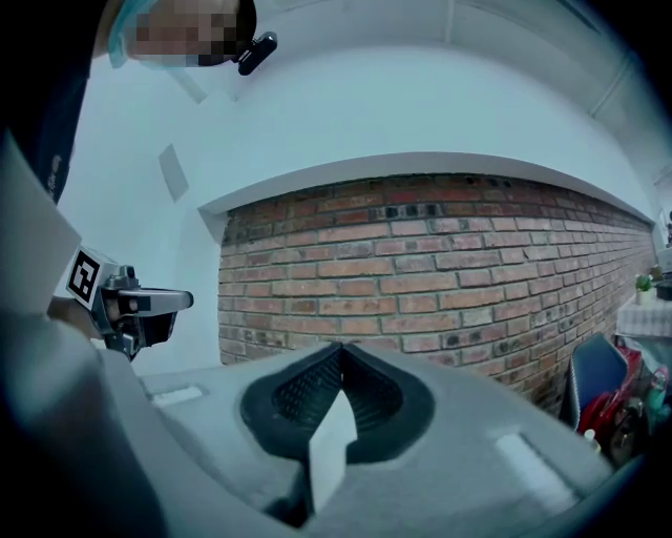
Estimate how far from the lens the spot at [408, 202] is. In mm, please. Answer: Its depth is about 494 mm.
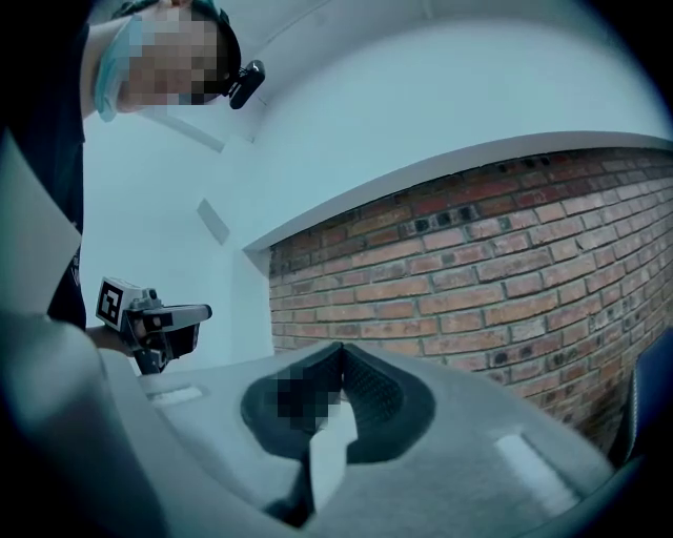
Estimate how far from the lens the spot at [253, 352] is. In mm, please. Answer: Its depth is about 635 mm.
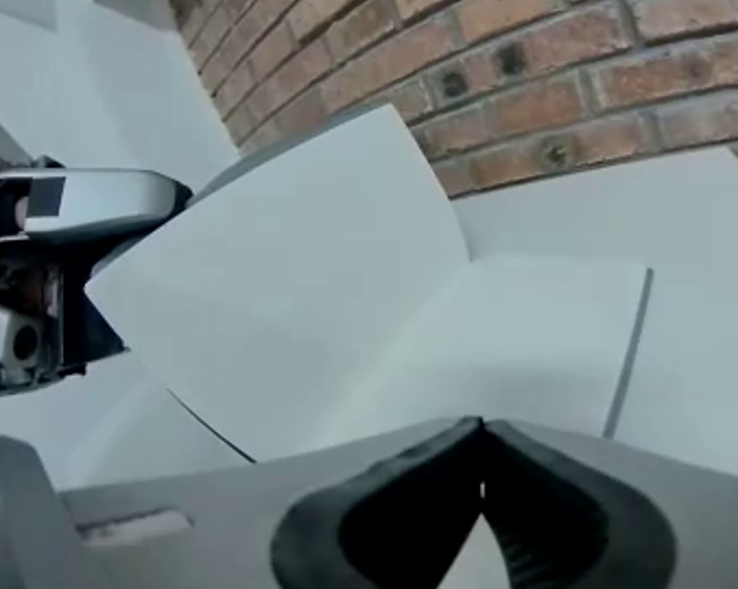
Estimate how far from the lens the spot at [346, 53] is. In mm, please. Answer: Its depth is about 413 mm.
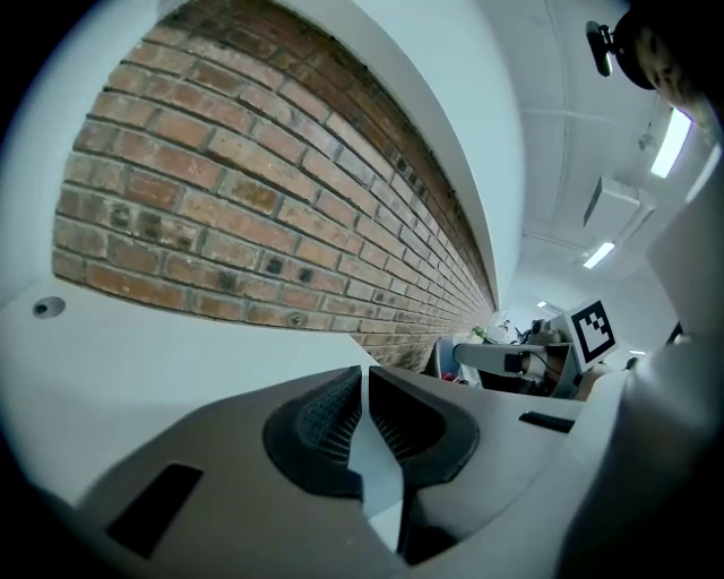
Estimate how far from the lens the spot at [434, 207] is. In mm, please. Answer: Its depth is about 643 mm.
